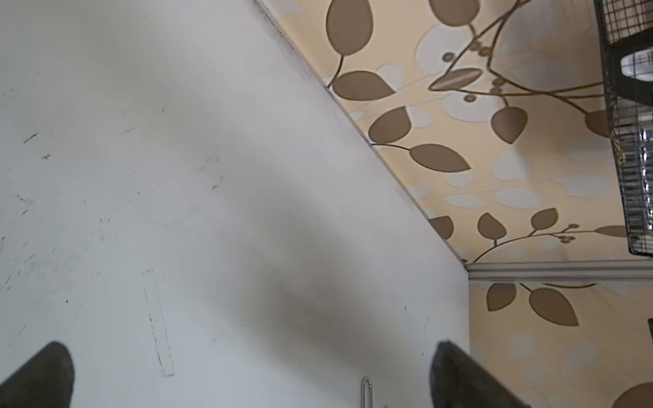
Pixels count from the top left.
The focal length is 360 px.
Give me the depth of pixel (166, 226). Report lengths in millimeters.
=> about 332 millimeters
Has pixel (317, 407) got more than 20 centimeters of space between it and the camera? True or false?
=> true
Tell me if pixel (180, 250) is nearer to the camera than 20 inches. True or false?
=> true
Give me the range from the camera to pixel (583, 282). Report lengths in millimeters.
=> about 976 millimeters
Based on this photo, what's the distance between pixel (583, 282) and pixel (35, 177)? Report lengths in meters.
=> about 1.090 meters
